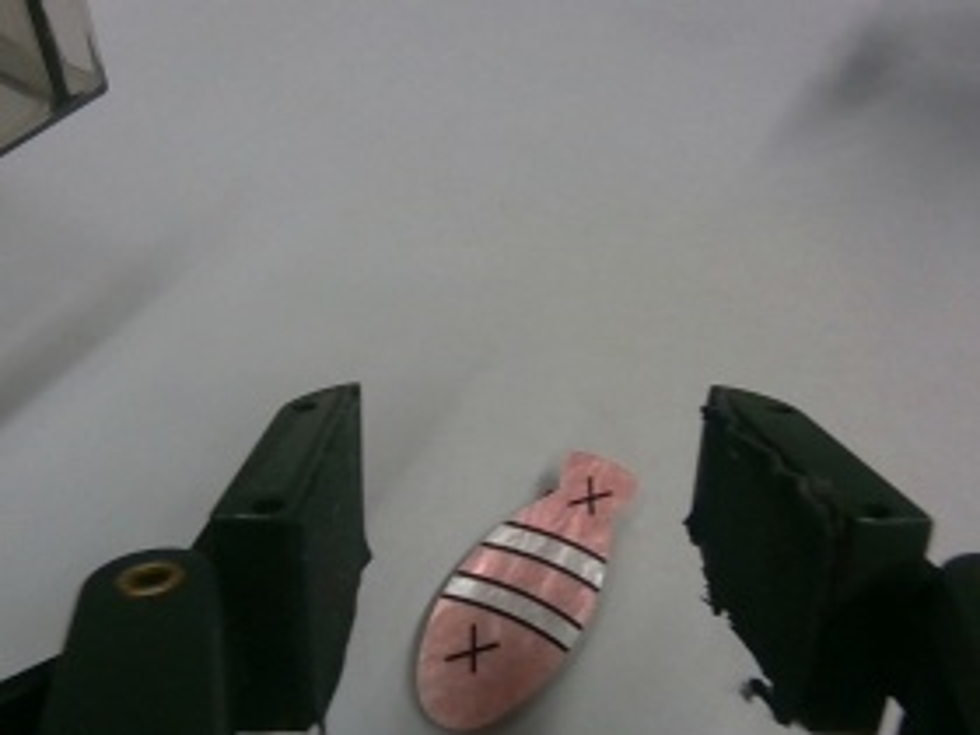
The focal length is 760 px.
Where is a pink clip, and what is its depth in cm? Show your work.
Pixel: (523, 586)
Edges: (468, 553), (582, 634)
Span in pixels = sqrt((582 - 468)**2 + (634 - 553)**2) = 140 px
Real span ~ 2.5 cm
Depth = focal length * real span / span in pixels = 760 * 2.5 / 140 = 13.6 cm
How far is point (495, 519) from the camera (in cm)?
14.6
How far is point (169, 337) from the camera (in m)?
0.16
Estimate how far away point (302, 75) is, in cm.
22.3
